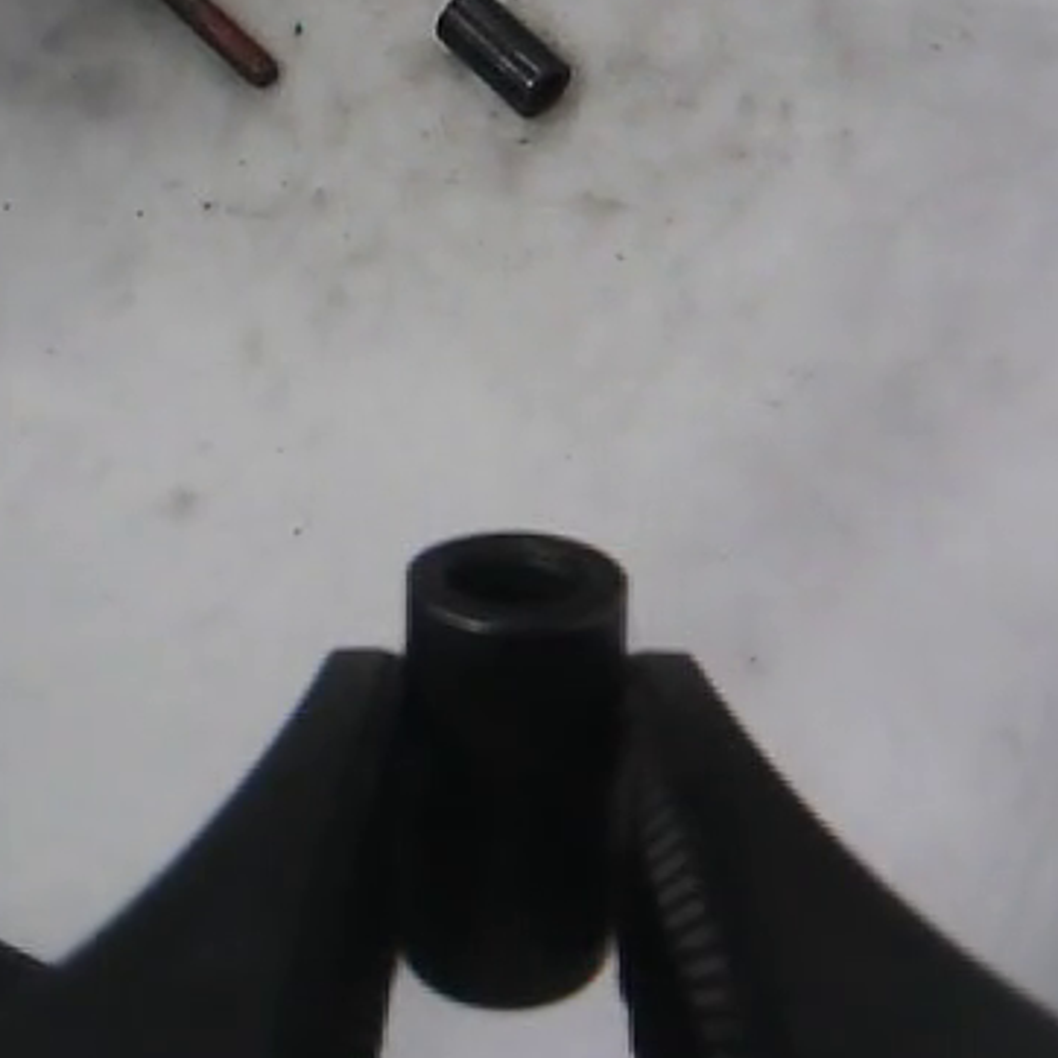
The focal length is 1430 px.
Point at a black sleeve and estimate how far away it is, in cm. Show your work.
Position in the image: (512, 805)
Edge pixels: (504, 1009), (518, 533)
Apparent size = sqrt((518 - 504)^2 + (1009 - 533)^2) = 476 px
Physical size ≈ 3.6 cm
Depth = focal length * physical size / apparent size = 1430 * 3.6 / 476 = 10.8 cm
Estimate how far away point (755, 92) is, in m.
0.36
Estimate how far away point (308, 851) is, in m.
0.08
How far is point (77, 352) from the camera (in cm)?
40.2
